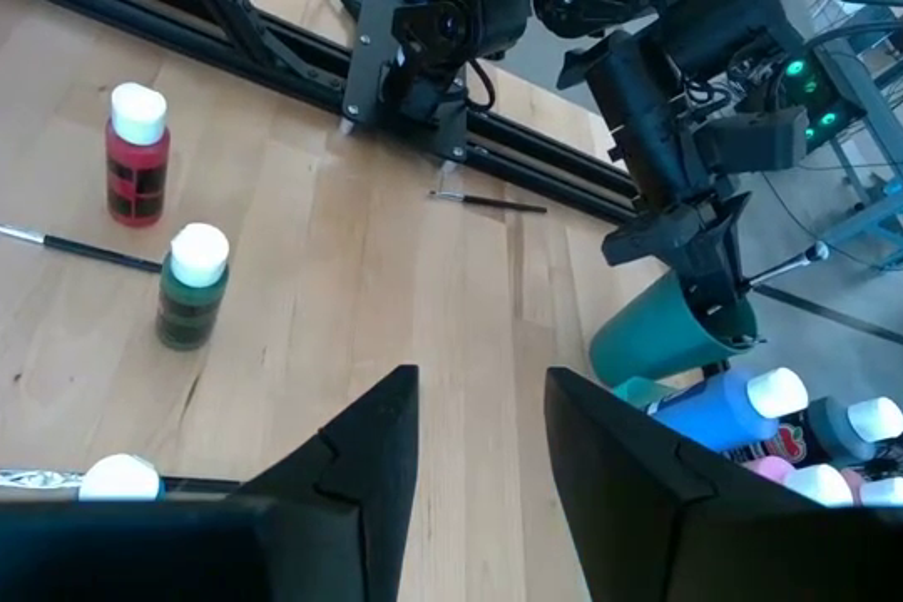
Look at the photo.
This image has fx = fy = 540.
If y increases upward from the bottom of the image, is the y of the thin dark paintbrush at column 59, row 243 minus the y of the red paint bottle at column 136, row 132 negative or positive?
Negative

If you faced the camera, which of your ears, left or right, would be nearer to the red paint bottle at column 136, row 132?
Right

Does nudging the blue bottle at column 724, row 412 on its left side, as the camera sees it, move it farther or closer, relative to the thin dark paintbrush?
Farther

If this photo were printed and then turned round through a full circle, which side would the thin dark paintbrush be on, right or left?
Left

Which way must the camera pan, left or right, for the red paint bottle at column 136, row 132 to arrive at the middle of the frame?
Left

